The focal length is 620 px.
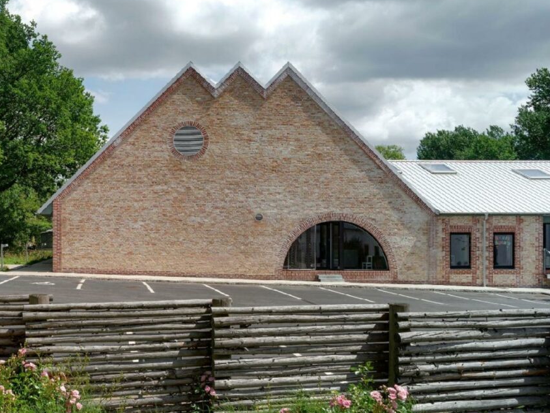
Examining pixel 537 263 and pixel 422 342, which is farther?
pixel 537 263

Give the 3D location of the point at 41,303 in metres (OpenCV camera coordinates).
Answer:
(-2.54, 1.06, 6.75)

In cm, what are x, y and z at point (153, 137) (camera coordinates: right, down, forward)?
(-517, -294, 2634)

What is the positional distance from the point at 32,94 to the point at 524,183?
30.4 m

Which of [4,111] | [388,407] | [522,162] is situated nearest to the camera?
[388,407]

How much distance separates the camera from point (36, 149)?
135 ft

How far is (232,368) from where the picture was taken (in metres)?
6.51

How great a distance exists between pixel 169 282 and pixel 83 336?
1772 centimetres

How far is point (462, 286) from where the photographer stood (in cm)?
2580

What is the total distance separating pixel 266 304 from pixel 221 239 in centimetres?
878

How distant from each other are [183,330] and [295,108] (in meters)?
20.4

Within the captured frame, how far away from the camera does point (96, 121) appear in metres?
46.9

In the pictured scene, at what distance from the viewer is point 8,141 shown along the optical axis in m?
41.3

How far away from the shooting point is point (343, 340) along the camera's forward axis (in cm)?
675

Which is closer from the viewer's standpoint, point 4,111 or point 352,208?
point 352,208

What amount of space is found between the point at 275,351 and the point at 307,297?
1351cm

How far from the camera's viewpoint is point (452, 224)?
26122 millimetres

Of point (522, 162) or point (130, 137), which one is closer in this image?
point (130, 137)

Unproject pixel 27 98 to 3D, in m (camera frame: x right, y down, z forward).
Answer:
(-16.03, -7.02, 40.22)

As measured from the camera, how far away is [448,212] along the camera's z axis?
2592 centimetres

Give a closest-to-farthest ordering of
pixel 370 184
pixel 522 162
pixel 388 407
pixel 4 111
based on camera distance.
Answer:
pixel 388 407 → pixel 370 184 → pixel 522 162 → pixel 4 111

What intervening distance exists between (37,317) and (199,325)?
170 cm

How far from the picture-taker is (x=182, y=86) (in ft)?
86.5
